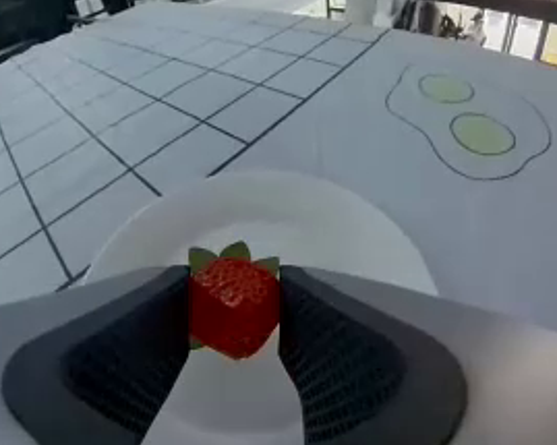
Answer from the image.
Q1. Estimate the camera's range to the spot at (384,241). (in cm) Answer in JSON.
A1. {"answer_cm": 14.9}

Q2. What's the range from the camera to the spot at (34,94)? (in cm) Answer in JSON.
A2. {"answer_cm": 29.0}

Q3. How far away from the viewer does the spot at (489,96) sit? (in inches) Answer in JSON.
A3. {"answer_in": 8.7}

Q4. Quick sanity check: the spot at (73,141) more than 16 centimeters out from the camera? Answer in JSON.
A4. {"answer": true}

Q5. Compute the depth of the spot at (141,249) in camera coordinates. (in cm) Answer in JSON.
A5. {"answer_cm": 15.0}

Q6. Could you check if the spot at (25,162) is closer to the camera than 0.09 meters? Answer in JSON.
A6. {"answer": false}

